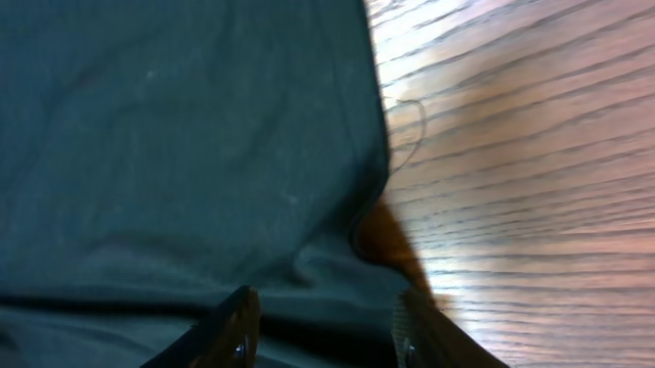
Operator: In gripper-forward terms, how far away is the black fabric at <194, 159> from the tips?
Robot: 11.7 centimetres
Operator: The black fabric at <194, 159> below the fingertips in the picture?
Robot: no
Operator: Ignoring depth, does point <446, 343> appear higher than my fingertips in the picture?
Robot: no
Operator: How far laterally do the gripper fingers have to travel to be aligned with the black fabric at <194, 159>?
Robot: left by 8.0 centimetres
